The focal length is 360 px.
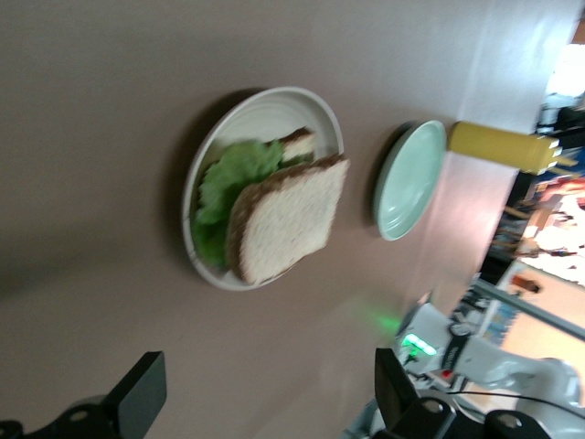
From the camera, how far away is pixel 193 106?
0.270m

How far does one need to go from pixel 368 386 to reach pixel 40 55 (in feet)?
3.172

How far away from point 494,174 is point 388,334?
608mm

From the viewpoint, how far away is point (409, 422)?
9.7 cm

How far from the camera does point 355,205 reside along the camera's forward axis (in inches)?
20.14

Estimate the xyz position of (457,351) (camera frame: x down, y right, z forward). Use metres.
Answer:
(0.318, 0.402, 0.873)

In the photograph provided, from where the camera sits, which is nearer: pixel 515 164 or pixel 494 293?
pixel 515 164

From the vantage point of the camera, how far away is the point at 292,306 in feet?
1.602

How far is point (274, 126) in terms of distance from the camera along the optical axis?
1.098 feet

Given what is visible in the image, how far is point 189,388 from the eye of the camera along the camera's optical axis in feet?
1.281

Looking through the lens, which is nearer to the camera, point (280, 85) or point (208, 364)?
point (280, 85)

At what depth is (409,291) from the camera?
88.2 cm

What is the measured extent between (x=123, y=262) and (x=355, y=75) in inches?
12.17

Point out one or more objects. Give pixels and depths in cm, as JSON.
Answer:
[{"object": "bread slice", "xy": [288, 219], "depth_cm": 31.2}]

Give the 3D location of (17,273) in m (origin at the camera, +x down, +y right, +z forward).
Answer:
(0.032, -0.177, 0.223)

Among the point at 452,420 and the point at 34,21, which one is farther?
the point at 34,21

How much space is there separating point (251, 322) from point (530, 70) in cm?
101.6

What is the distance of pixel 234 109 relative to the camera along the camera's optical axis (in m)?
0.266
